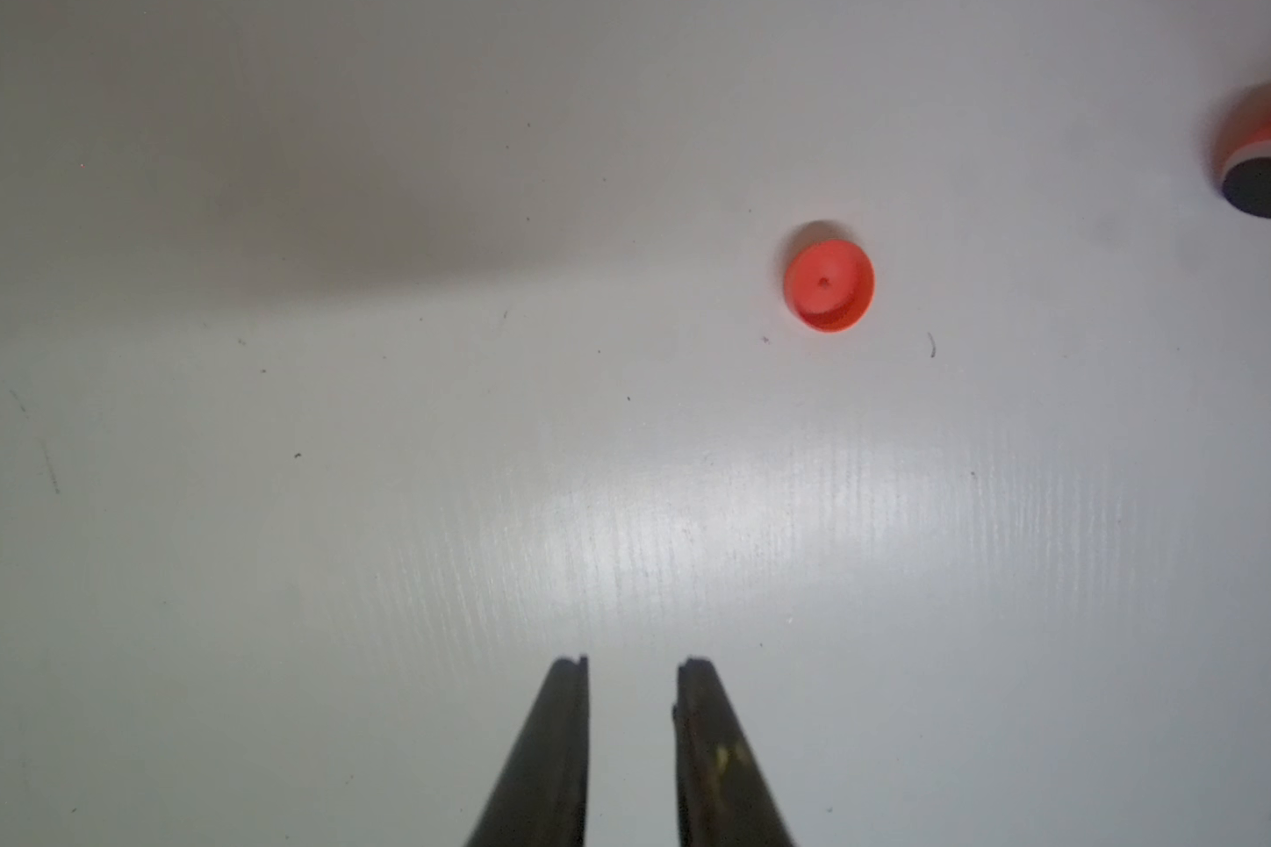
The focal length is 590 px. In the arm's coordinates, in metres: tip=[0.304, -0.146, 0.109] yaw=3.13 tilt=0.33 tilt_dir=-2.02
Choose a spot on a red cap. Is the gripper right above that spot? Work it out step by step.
Red cap: at (832, 276)
Where the gripper would land: (591, 470)
Gap right in the picture ≈ 0.075 m
Gap up in the picture ≈ 0.058 m
Picture right, in the arm's axes = (cos(yaw), sin(yaw)) = (cos(3.13), sin(3.13)) = (-1.000, 0.012)
Picture up, in the arm's axes = (-sin(yaw), cos(yaw)) = (-0.012, -1.000)
Move = gap right · picture right + gap up · picture up = 0.075 · (-1.000, 0.012) + 0.058 · (-0.012, -1.000) = (-0.076, -0.057) m
Goal = tip + move = (0.304, -0.146) + (-0.076, -0.057) = (0.228, -0.203) m
Length of the move = √((-0.076)² + (-0.057)²) = 0.095 m
Lined up (within 0.02 m)? 0.095 ≥ 0.02, so no
